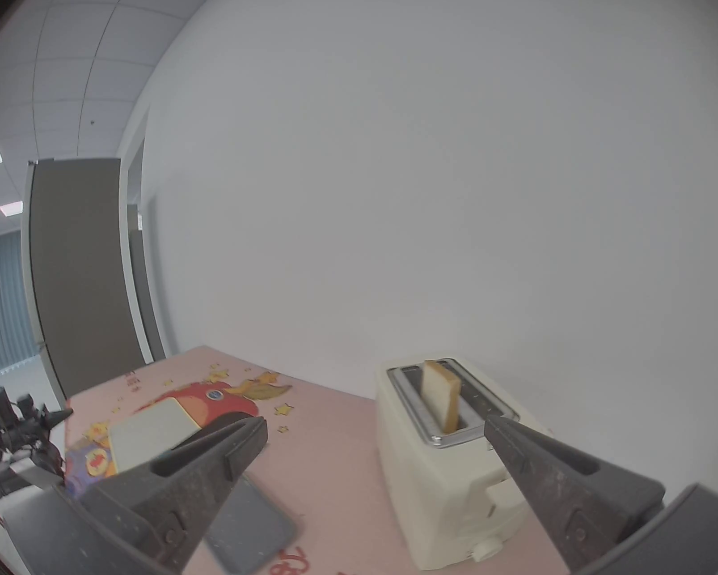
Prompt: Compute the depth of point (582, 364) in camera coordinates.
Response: 250 mm

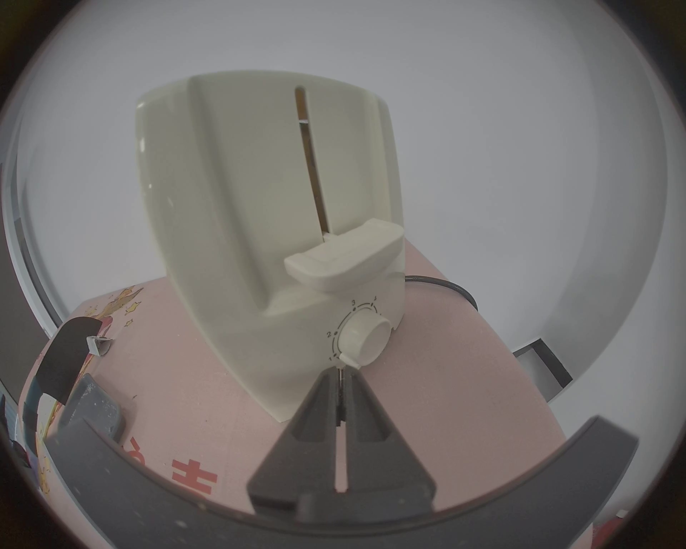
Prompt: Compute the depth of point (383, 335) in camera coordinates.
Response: 95 mm

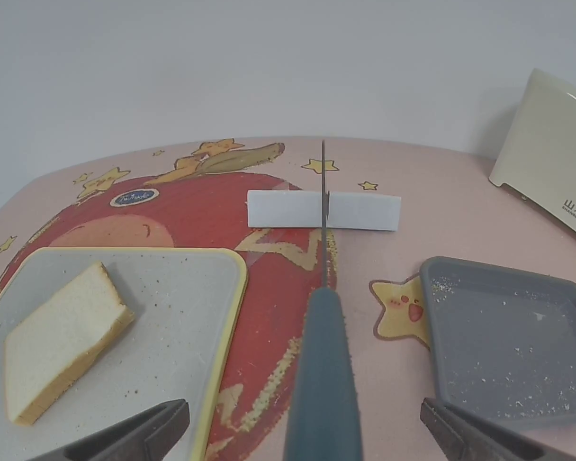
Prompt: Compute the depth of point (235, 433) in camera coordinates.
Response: 82 mm

